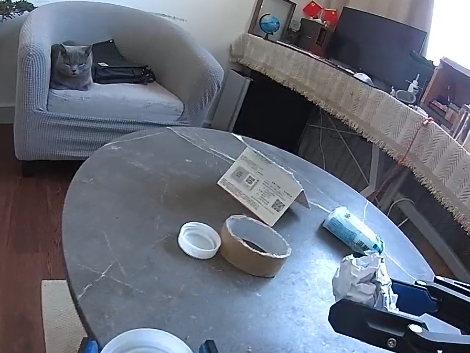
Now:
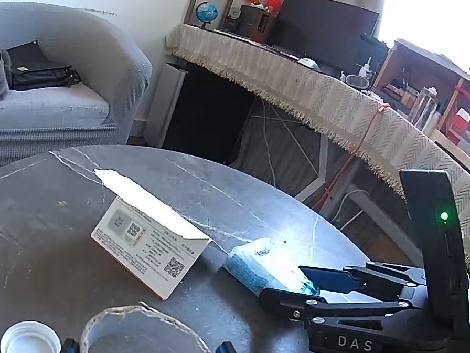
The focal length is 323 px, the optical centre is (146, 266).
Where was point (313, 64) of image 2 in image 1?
[367, 78]
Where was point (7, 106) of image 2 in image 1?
[92, 96]
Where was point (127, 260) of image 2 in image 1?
[245, 199]
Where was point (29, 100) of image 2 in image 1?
[111, 92]
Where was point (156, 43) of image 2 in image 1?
[221, 50]
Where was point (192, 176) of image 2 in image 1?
[274, 158]
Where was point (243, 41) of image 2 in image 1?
[303, 53]
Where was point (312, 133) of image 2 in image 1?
[364, 143]
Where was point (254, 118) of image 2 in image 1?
[312, 127]
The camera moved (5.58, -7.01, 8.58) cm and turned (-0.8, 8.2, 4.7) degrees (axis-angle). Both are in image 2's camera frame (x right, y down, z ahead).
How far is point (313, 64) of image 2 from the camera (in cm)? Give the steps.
In image 1: (367, 78)
Lens distortion: too large to triangulate
Estimated depth ≈ 85.7 cm
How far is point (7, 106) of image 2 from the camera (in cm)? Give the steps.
In image 1: (92, 96)
Lens distortion: too large to triangulate
Estimated depth ≈ 78.8 cm
